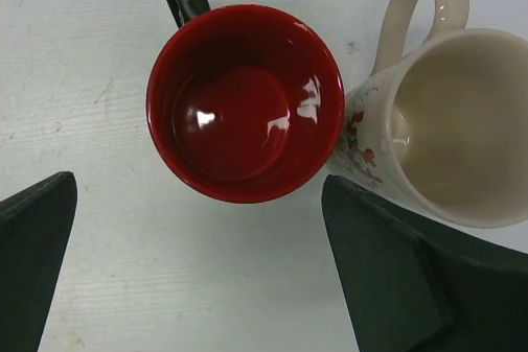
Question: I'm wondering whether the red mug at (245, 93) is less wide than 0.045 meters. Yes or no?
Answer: no

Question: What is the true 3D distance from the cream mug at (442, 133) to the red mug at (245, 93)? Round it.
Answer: approximately 0.14 meters

